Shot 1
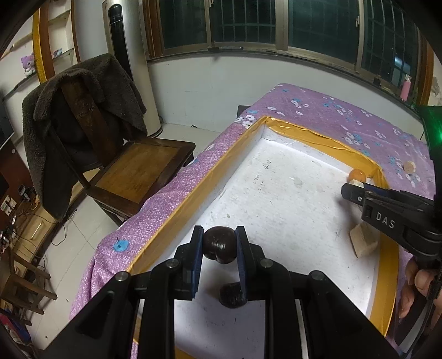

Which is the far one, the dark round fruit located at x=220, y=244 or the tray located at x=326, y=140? the tray
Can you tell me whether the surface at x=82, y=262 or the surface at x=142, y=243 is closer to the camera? the surface at x=142, y=243
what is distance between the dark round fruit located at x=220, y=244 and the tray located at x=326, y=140 about 22.8 centimetres
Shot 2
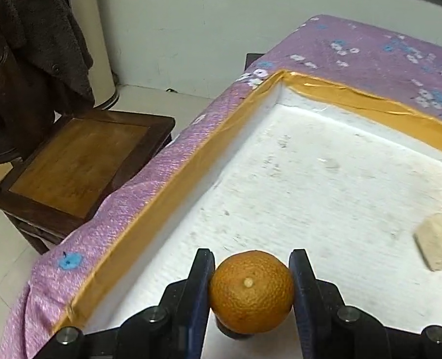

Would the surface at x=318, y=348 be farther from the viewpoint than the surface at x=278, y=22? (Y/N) N
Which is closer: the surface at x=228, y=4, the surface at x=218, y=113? the surface at x=218, y=113
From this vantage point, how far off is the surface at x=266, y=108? about 29.2 centimetres
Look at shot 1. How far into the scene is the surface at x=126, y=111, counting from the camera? about 68.5 centimetres
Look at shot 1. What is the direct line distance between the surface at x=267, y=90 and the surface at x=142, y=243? about 136.9 centimetres
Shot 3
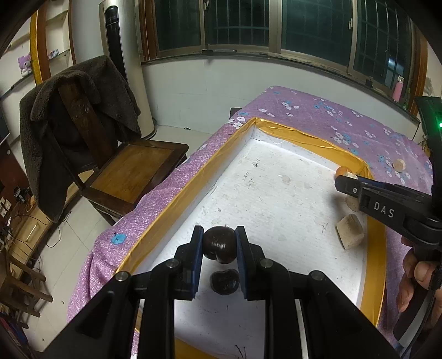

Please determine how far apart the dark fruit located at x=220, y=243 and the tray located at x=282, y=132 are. about 22.4 centimetres
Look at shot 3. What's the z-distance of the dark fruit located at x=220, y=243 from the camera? about 10.4 centimetres
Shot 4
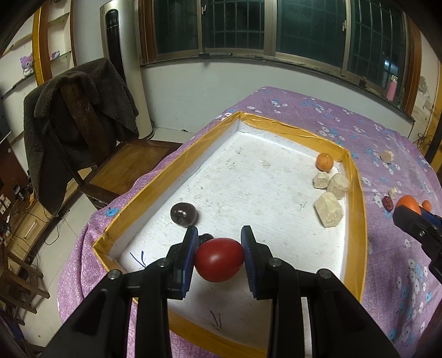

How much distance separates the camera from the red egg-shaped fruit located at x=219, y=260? about 8.8 centimetres
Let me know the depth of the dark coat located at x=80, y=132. about 54.5 centimetres
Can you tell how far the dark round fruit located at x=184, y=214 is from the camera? about 16.3 centimetres
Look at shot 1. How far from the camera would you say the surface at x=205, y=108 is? about 153.6 centimetres
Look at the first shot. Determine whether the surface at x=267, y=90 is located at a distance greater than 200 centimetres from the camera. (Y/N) N
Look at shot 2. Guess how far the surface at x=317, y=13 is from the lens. about 115.3 centimetres
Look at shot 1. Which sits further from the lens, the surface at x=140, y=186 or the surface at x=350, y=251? the surface at x=140, y=186
